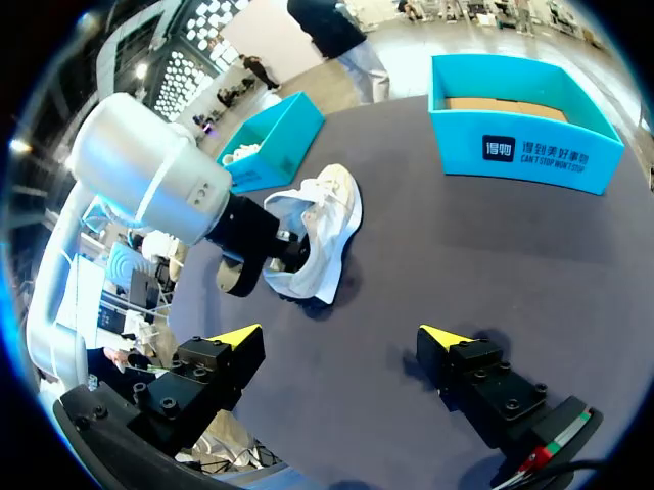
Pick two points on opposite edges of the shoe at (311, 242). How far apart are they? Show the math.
True size ≈ 21.2 cm
Edge pixels: (311, 298), (313, 178)
Size in pixels = √((313 - 311)² + (298 - 178)²) = 120 px
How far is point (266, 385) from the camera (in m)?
0.362
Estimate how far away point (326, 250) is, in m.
0.343
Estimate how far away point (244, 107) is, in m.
4.514
